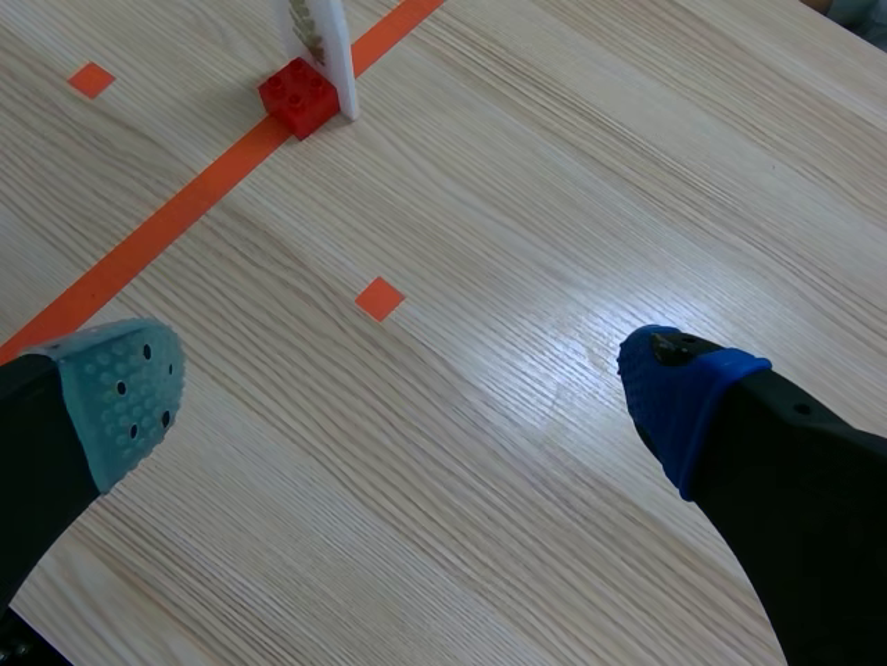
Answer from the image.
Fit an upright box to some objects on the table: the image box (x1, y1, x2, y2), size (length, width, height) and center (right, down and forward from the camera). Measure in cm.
1. red toy brick: [259, 58, 340, 140]; [3.7, 3.5, 1.8]; [-8.5, -13.6, 32.0] cm

